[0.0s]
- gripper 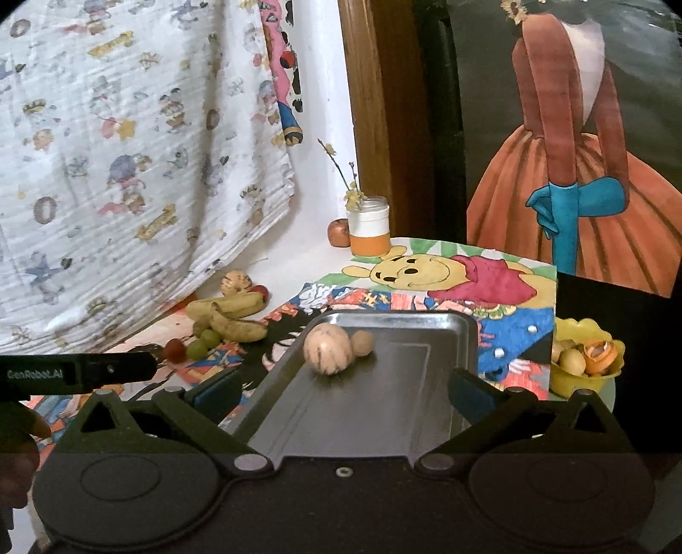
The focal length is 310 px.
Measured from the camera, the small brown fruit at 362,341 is 0.332 m away.
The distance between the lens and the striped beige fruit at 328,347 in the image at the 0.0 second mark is 0.305 m.
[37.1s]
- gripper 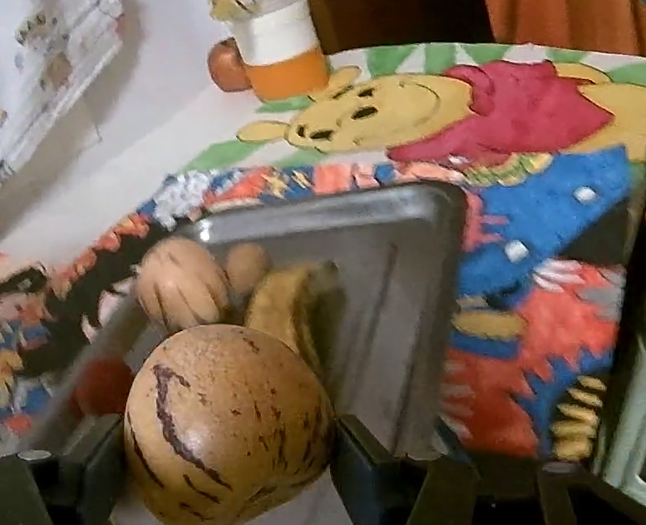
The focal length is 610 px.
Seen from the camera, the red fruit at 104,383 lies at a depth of 0.287 m.
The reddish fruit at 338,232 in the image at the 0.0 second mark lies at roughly 0.650 m from the camera.
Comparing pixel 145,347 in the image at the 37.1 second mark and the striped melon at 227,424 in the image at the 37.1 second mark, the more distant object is pixel 145,347 in the image at the 37.1 second mark.
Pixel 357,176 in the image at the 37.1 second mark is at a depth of 0.405 m.
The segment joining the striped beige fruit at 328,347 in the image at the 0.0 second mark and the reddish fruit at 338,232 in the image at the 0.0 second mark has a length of 0.389 m.
